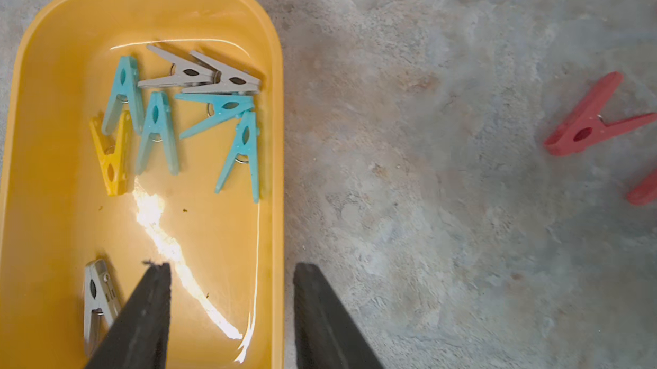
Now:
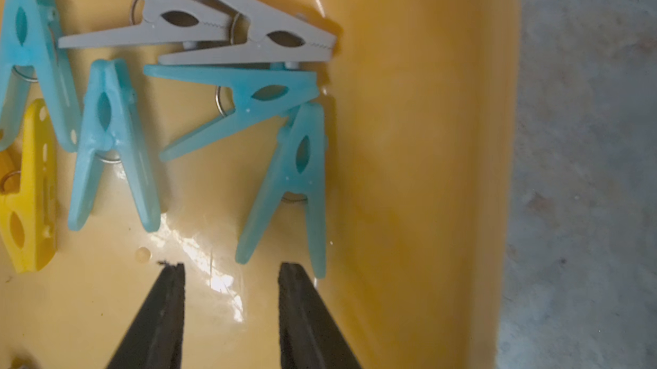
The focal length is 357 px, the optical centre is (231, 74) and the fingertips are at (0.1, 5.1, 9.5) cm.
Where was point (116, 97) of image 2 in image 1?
[161, 107]
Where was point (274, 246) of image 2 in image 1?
[231, 183]
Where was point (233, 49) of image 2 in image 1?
[214, 85]
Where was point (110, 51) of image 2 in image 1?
[159, 88]
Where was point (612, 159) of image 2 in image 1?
[414, 145]
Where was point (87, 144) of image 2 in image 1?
[146, 130]
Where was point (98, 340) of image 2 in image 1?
[140, 243]
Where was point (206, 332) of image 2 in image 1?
[198, 229]
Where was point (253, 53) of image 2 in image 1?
[223, 87]
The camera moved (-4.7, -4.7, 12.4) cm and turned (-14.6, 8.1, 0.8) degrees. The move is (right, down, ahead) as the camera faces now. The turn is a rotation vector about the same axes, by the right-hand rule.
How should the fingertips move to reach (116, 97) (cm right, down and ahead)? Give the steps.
In image 1: (161, 107)
Lens distortion: small
Corrected for the turn = (161, 107) rotated by (14.6, -8.1, -0.8) degrees = (105, 16)
Parallax in y = 16 - 97 = -81 px
Pixels from centre = 16 - 74 = -58 px
Depth = (focal length * move down - pixels from centre * move ahead) / parallax = (357 * (-4.7) - (-58) * 12.4) / (-81) = (-1677.9 - (-719.2)) / (-81) = -958.7 / (-81) = 11.8 cm
Right of the camera = (x - centre x) * depth / focal length = (116 - 231) * 11.8 / 357 = -3.8 cm
Down from the camera = (y - centre y) * depth / focal length = (97 - 74) * 11.8 / 357 = 0.8 cm
From the fingertips = (right, down, depth) - fingertips = (-3.8, 0.8, 11.8) - (0.1, 5.1, 9.5) = (-3.9, -4.3, 2.3) cm
Would the fingertips close on that exact spot? no
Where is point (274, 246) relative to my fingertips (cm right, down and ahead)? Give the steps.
In image 1: (231, 183)
Lens distortion: small
Corrected for the turn = (231, 183) rotated by (14.6, -8.1, -0.8) degrees = (182, 90)
Parallax in y = 90 - 246 = -156 px
Pixels from centre = 90 - 74 = 16 px
Depth = (focal length * move down - pixels from centre * move ahead) / parallax = (357 * (-4.7) - 16 * 12.4) / (-156) = (-1677.9 - 198.4) / (-156) = -1876.3 / (-156) = 12.0 cm
Right of the camera: about 1.4 cm
Down from the camera: about 5.4 cm
From the fingertips = (right, down, depth) - fingertips = (1.4, 5.4, 12.0) - (0.1, 5.1, 9.5) = (1.3, 0.3, 2.5) cm
Would the fingertips close on that exact spot? no
